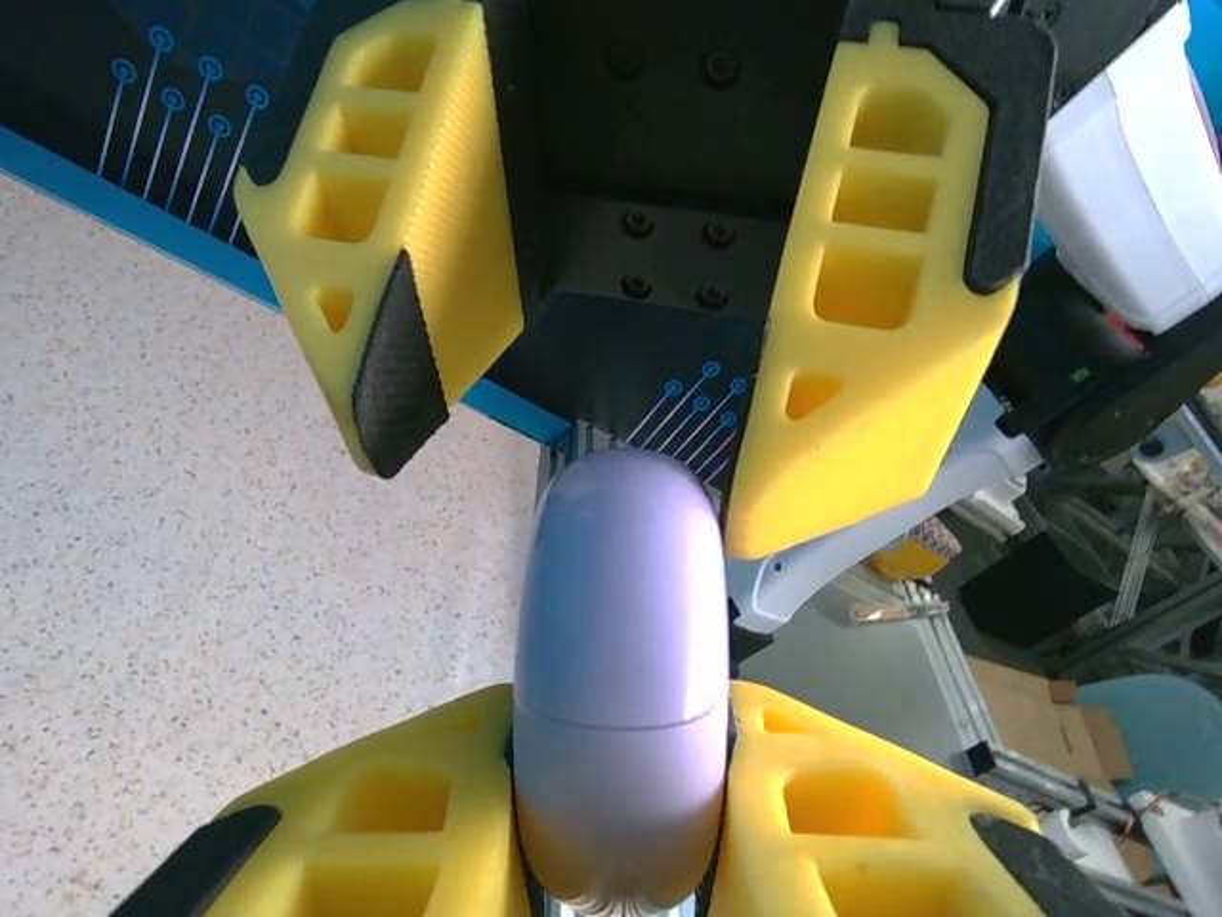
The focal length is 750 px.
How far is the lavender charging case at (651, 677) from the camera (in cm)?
6.7
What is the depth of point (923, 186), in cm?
8.6
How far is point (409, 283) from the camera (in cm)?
9.2
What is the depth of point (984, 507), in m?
1.291
